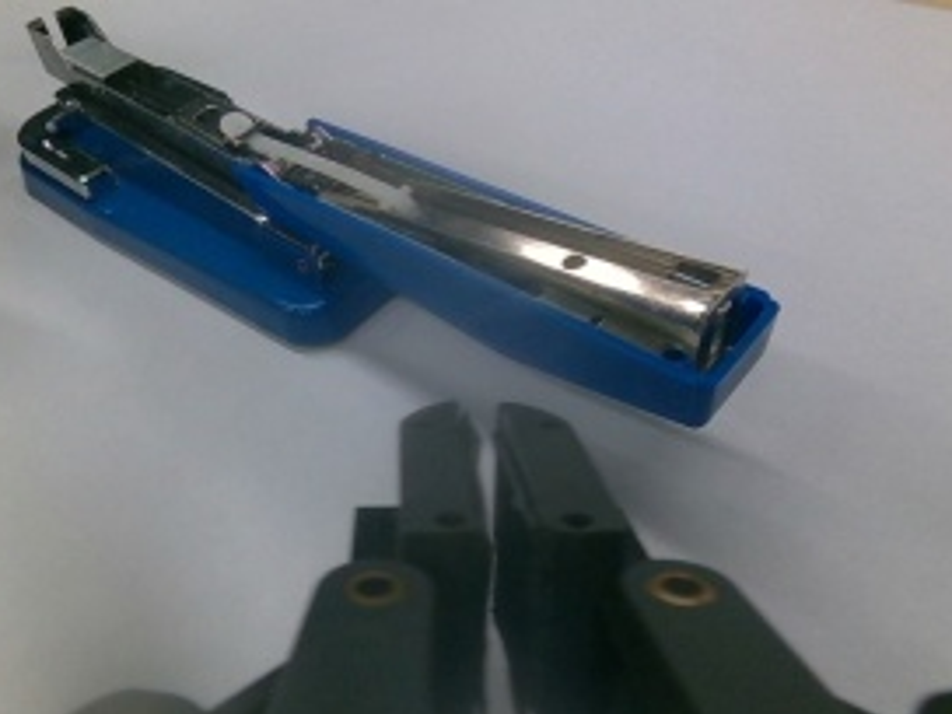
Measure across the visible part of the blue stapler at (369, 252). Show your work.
Real size ≈ 4.4 cm
Edge pixels: (334, 342), (409, 154)
Apparent size = √((409 - 334)² + (342 - 154)²) = 202 px
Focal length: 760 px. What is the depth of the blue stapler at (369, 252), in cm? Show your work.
Depth = focal length · real size / apparent size = 760 · 4.4 / 202 = 16.6 cm
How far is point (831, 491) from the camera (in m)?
0.138
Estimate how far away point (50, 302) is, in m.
0.195
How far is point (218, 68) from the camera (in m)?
0.268
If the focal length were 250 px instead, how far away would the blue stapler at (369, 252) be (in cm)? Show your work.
Depth = focal length · real size / apparent size = 250 · 4.4 / 202 = 5.4 cm
